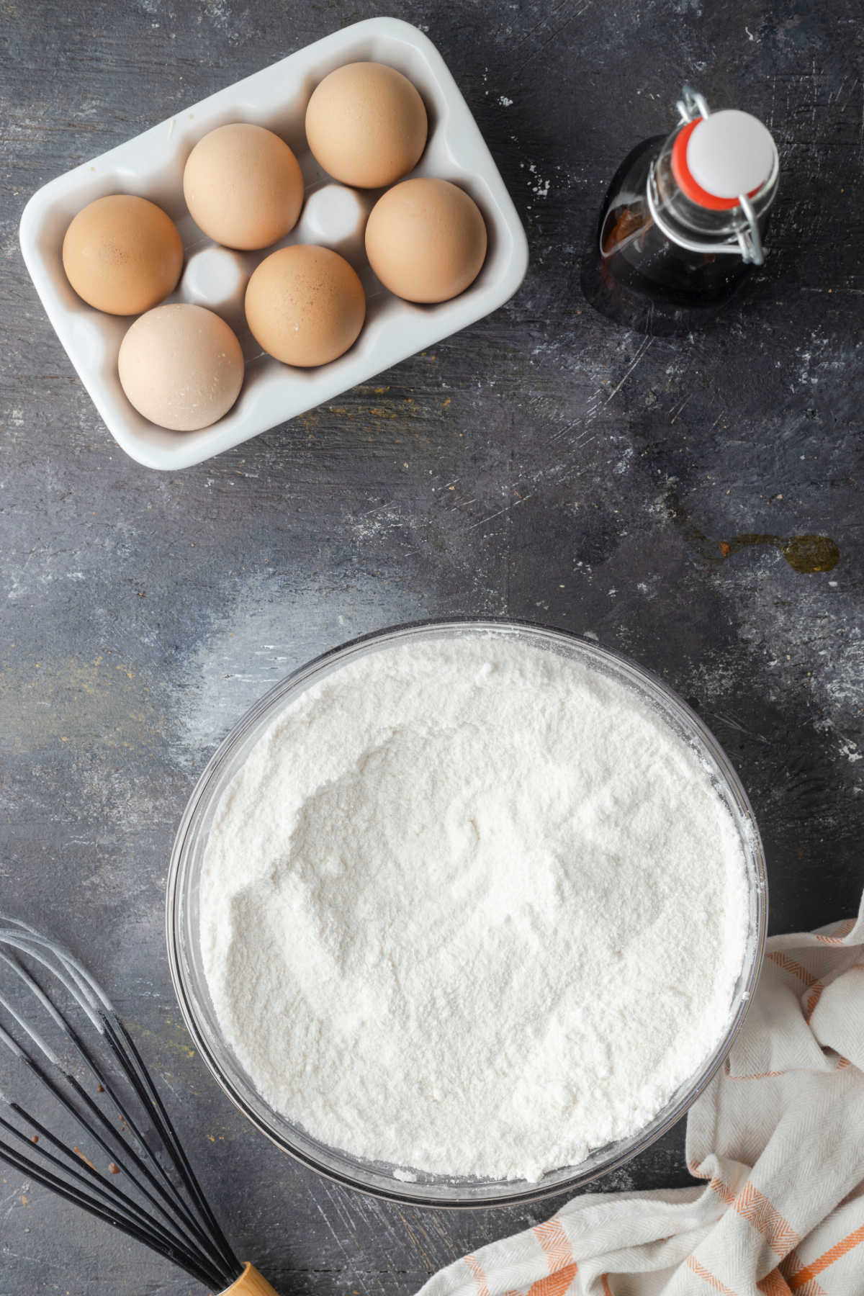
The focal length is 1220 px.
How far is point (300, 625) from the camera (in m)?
0.475
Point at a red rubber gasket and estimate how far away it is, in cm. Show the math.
Position in the image: (688, 176)
Edges: (675, 136), (719, 210)
Size in pixels = √((719 - 675)² + (210 - 136)²) = 86 px
Real size ≈ 2.7 cm
Distance = focal length · real size / size in pixels = 1220 · 2.7 / 86 = 38.3 cm
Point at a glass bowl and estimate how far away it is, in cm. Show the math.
Position in the image: (192, 950)
Edges: (212, 1069), (710, 738)
Size in pixels = √((710 - 212)² + (1069 - 738)²) = 598 px
Real size ≈ 21.5 cm
Distance = focal length · real size / size in pixels = 1220 · 21.5 / 598 = 43.9 cm
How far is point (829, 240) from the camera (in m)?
0.464
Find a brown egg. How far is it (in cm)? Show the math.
Position in the image: (180, 367)
Edges: (147, 312), (215, 421)
Size in pixels = √((215 - 147)² + (421 - 312)²) = 128 px
Real size ≈ 4.4 cm
Distance = focal length · real size / size in pixels = 1220 · 4.4 / 128 = 41.9 cm
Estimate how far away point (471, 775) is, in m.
0.428
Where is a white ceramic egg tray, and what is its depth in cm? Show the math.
Position in the image: (316, 225)
Edges: (68, 349), (479, 135)
Size in pixels = √((479 - 68)² + (349 - 135)²) = 463 px
Real size ≈ 16.3 cm
Distance = focal length · real size / size in pixels = 1220 · 16.3 / 463 = 43.0 cm
